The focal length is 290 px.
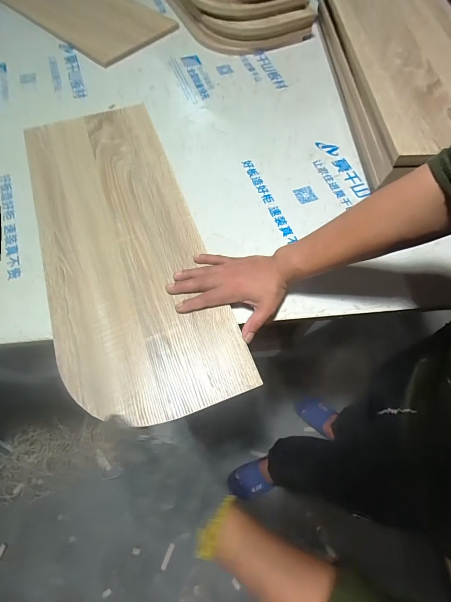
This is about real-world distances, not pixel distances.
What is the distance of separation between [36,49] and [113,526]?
1.377 m

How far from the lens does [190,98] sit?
607 mm

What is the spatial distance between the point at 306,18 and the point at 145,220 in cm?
66.1

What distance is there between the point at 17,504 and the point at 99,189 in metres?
1.127

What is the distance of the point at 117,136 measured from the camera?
21.41 inches

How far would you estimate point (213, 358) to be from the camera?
1.230 feet

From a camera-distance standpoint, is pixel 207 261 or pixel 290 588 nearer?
pixel 290 588

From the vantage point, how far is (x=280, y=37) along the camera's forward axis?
0.680 meters

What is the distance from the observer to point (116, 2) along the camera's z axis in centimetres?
73.2

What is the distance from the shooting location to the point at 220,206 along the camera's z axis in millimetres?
490

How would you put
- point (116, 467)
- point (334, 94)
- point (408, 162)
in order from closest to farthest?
point (408, 162)
point (334, 94)
point (116, 467)

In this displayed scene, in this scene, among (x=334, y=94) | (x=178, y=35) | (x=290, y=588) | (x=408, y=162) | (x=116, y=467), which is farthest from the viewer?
(x=116, y=467)

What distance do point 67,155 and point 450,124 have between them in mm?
635

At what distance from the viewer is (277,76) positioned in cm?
64.7

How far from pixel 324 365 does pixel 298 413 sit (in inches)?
8.30

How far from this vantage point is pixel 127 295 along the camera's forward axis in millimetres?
407

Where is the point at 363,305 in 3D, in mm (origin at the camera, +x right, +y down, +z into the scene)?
(199, 6, 416)

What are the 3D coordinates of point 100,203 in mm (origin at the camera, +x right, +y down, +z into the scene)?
(-208, -163, 480)

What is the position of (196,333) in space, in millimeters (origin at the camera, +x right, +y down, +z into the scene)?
(-39, 44, 388)

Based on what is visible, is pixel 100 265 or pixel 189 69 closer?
pixel 100 265

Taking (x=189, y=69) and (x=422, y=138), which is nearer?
(x=422, y=138)

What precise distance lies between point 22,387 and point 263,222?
4.152 feet

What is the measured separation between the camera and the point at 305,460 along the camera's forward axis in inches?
25.42
